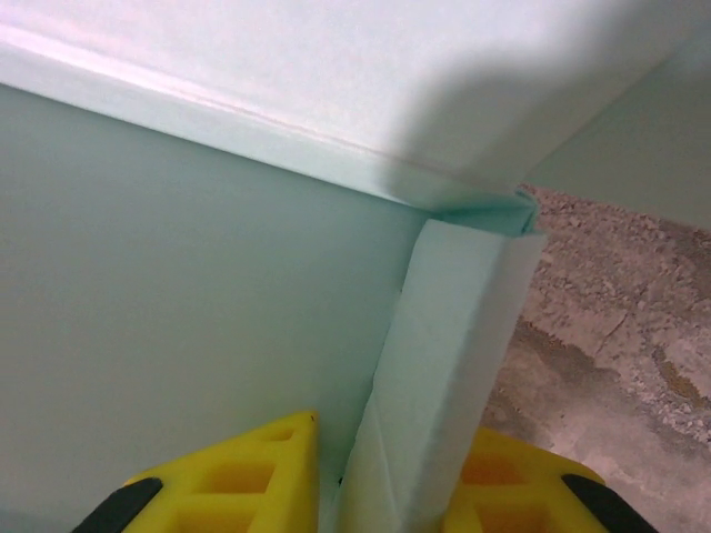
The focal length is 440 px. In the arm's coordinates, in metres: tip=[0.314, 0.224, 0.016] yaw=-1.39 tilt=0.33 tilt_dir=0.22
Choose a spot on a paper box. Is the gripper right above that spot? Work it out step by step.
Paper box: pixel (444, 379)
Spot straight below the gripper: (361, 431)
Offset right in the picture ≈ 0.010 m
Offset up in the picture ≈ 0.026 m
Picture right, in the arm's axes = (cos(yaw), sin(yaw)) = (cos(-1.39), sin(-1.39)) = (0.180, -0.984)
Picture up, in the arm's axes = (-sin(yaw), cos(yaw)) = (0.984, 0.180)
Move = offset right * picture right + offset up * picture up = 0.010 * (0.180, -0.984) + 0.026 * (0.984, 0.180) = (0.027, -0.005) m
Goal = tip + move = (0.314, 0.224) + (0.027, -0.005) = (0.341, 0.219) m
Distance to move = sqrt(0.027^2 + (-0.005)^2) = 0.027 m
Lined up (within 0.02 m)? 0.027 >= 0.02, so no
